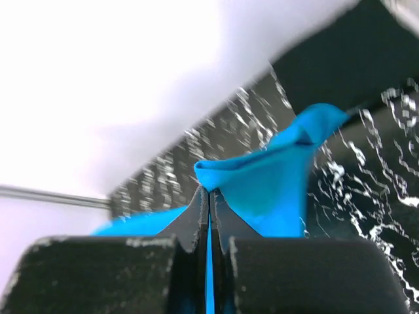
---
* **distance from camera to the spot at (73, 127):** 28.2 in.
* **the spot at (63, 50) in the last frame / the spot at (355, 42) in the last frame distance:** 24.3 in.
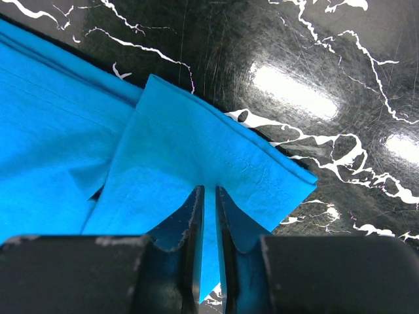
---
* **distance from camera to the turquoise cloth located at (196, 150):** 5.7 in.
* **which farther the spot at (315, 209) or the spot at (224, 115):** The spot at (315, 209).
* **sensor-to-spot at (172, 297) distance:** 2.4 in.
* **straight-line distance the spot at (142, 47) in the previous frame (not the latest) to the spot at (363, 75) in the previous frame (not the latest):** 18.8 in.
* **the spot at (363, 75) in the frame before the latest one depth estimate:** 20.5 in.
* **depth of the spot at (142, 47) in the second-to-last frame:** 22.7 in.
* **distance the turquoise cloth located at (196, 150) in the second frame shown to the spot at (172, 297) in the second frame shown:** 3.7 in.
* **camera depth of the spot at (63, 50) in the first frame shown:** 21.0 in.
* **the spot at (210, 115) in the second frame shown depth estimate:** 5.3 in.
